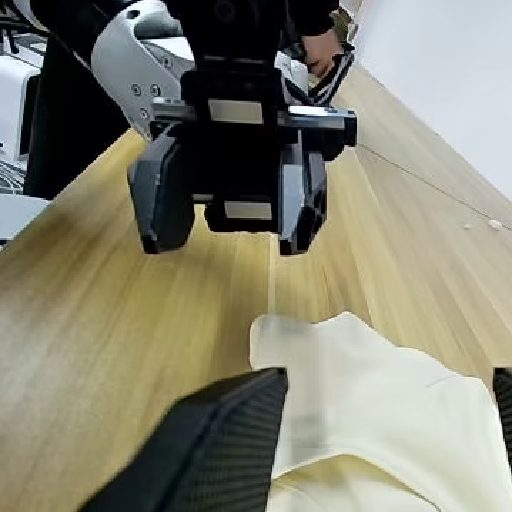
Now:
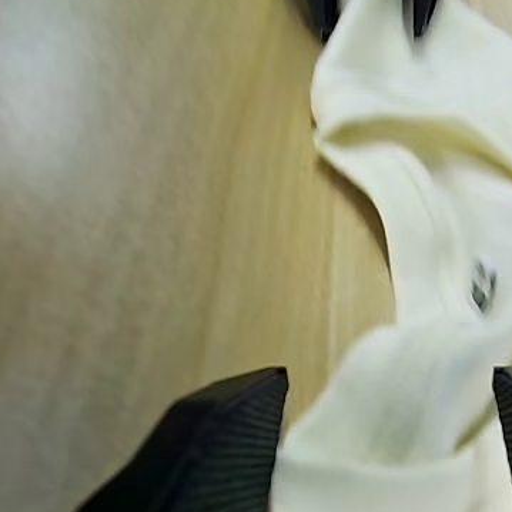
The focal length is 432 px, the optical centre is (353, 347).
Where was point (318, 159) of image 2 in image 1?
hidden
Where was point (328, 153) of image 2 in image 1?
hidden
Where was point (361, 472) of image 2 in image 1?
out of view
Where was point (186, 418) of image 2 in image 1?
on the gripper
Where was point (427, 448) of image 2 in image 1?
out of view
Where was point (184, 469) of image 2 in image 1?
on the gripper
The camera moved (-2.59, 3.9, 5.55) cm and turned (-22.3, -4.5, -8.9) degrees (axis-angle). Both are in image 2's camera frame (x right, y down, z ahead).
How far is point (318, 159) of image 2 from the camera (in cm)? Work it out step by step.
Same point in image 1: hidden, so can't triangulate
Estimated depth: about 17.4 cm
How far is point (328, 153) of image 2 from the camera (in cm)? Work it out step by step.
Same point in image 1: hidden, so can't triangulate
Estimated depth: about 17.4 cm
